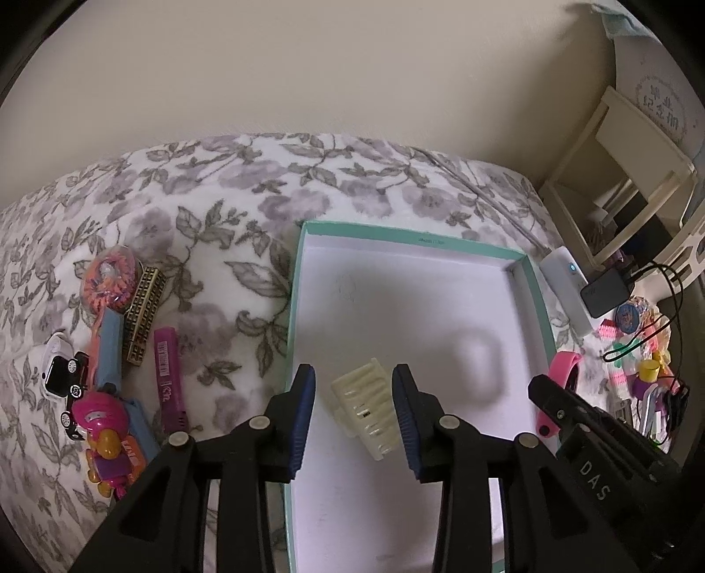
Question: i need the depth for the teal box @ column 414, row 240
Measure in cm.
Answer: Approx. 23.3 cm

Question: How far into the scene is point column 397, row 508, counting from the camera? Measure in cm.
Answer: Approx. 15.0 cm

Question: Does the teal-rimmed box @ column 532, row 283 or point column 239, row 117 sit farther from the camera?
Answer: Point column 239, row 117

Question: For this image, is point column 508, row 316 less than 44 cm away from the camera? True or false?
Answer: True

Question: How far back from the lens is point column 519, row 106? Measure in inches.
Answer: Approx. 11.4 in

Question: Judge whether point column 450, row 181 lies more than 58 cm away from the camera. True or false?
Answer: False

